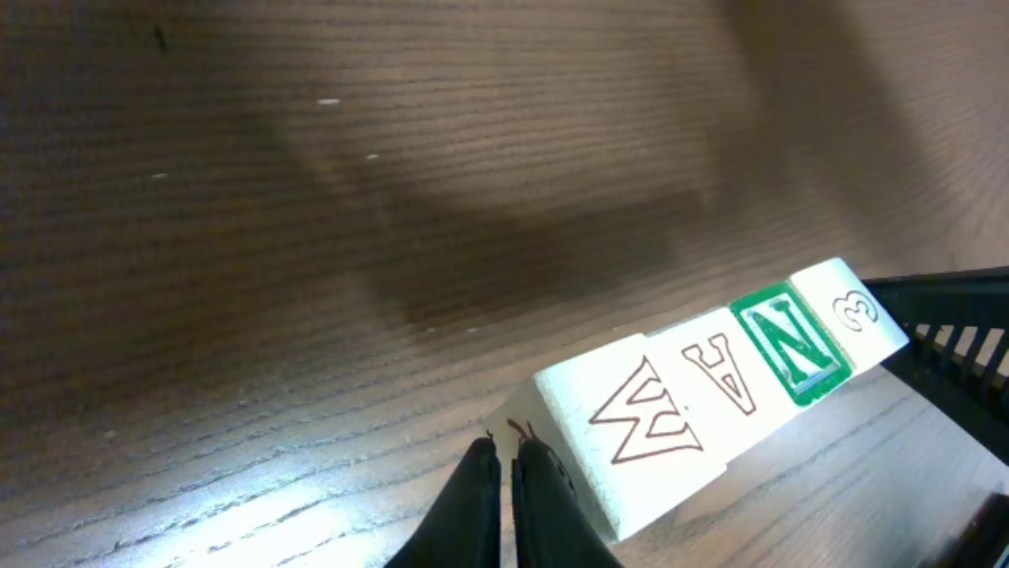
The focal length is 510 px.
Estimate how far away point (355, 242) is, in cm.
14.0
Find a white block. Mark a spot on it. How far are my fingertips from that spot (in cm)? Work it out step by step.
Where the fingertips would meet: pixel (502, 466), depth ~ 9.5 cm
White block: pixel (863, 328), depth ~ 13.4 cm
Ahead = object depth - fingertip depth = 13.4 - 9.5 = 3.9 cm
Right of the fingertips ~ 9.5 cm
Down from the fingertips ~ -2.2 cm
Total distance = sqrt(ahead**2 + right**2 + down**2) = sqrt(3.9**2 + 9.5**2 + (-2.2)**2) = 10.5 cm
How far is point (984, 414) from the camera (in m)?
0.14
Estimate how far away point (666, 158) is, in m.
0.20
